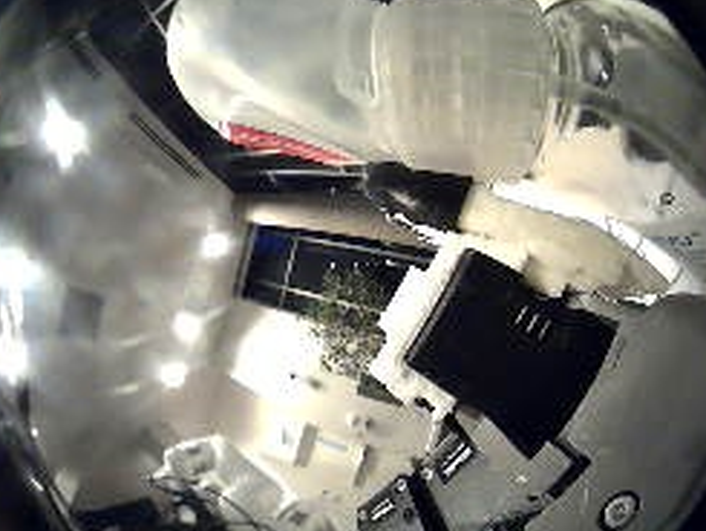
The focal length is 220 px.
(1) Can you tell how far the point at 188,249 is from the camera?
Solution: 3.09 meters
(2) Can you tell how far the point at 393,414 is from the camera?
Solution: 2.89 meters
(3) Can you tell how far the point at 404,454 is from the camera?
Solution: 2.72 meters
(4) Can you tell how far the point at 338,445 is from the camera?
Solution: 2.97 meters
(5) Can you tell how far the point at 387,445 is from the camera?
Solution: 2.77 meters
